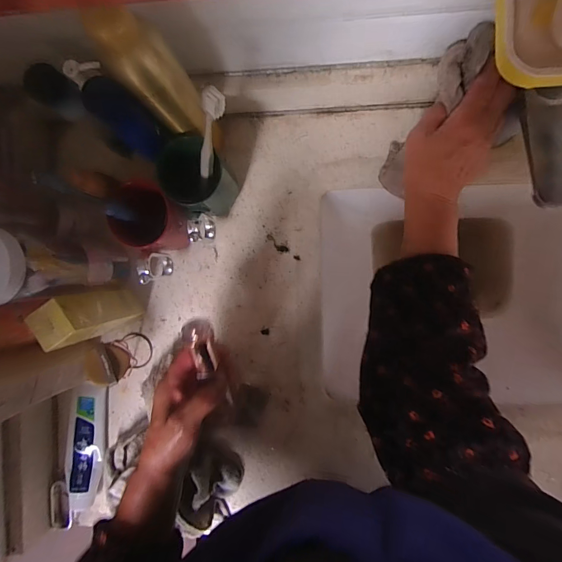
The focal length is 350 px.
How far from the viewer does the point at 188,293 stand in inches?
19.10

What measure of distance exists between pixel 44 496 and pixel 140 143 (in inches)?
19.30

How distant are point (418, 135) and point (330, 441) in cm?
39.4

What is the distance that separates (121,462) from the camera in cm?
46.4

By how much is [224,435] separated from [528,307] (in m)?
0.506

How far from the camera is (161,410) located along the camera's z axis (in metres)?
0.360

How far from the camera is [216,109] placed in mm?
314

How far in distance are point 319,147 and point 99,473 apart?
538mm

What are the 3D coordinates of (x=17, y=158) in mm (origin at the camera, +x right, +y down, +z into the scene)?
(-329, -153, 441)

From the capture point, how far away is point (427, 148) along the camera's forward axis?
0.352 metres

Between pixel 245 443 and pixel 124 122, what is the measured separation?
415 mm

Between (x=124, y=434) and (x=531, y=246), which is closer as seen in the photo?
(x=124, y=434)

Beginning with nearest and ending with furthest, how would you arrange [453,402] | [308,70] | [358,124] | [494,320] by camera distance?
[453,402] → [308,70] → [358,124] → [494,320]

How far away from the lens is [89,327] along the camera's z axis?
368 millimetres

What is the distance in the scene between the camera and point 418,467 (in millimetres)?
264

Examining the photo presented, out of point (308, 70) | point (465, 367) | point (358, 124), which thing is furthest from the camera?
point (358, 124)

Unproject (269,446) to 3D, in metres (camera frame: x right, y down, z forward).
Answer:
(-0.015, 0.225, 0.480)

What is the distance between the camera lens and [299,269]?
47.2 centimetres

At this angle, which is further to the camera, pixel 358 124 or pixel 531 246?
pixel 531 246

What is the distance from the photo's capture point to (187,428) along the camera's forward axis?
0.340 m

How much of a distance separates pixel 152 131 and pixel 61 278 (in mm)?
179

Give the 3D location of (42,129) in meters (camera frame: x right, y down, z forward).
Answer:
(-0.318, -0.202, 0.471)
